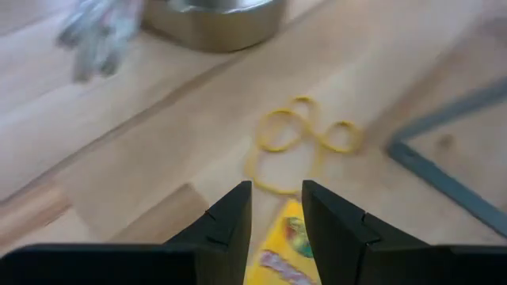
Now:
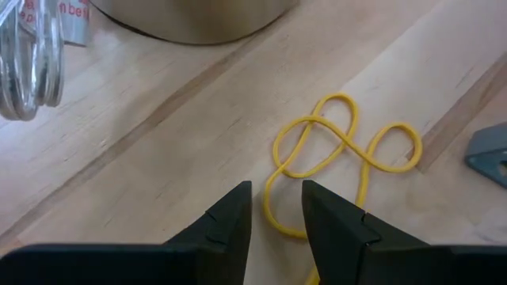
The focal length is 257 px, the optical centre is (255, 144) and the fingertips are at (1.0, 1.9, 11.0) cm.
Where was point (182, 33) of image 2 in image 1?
[193, 39]
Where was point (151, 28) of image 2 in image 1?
[174, 31]
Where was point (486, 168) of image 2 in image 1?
[400, 157]
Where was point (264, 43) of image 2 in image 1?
[250, 56]
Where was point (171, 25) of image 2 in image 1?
[187, 32]
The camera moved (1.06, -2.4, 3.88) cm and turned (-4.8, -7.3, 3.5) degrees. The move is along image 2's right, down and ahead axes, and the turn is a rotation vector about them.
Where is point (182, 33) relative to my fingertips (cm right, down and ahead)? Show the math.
Same point in image 1: (193, 39)
Lens distortion: small
With the camera's turn undone = (193, 39) rotated by (4.8, 7.3, -3.5) degrees = (218, 19)
Disparity in x = 218 − 182 = 36 px
Pixels from centre = 218 − 255 = -37 px
Depth = (focal length × move right − pixels from centre × move ahead) / disparity = (257 × 1.06 − (-37) × 3.88) / 36 = (272.42 − (-143.56)) / 36 = 415.98 / 36 = 11.6 cm
Right of the camera = (x − centre x) × depth / focal length = (182 − 255) × 11.6 / 257 = -3.3 cm
Down from the camera = (y − centre y) × depth / focal length = (33 − 144) × 11.6 / 257 = -5.0 cm
From the fingertips = (right, down, depth) − fingertips = (-3.3, -5.0, 11.6) − (1.0, 1.9, 11.0) = (-4.3, -6.9, 0.6) cm
Between the fingers? no
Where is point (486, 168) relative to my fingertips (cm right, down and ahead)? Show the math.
Same point in image 1: (400, 157)
Lens distortion: small
With the camera's turn undone = (400, 157) rotated by (4.8, 7.3, -3.5) degrees = (447, 125)
Disparity in y = 125 − 168 = -43 px
Pixels from centre = 125 − 144 = -19 px
Depth = (focal length × move down − pixels from centre × move ahead) / disparity = (257 × (-2.4) − (-19) × 3.88) / (-43) = (-616.8 − (-73.72)) / (-43) = -543.08 / (-43) = 12.6 cm
Right of the camera ≈ 11.5 cm
Down from the camera ≈ 1.2 cm
From the fingertips = (right, down, depth) − fingertips = (11.5, 1.2, 12.6) − (1.0, 1.9, 11.0) = (10.5, -0.7, 1.6) cm
Between the fingers? no
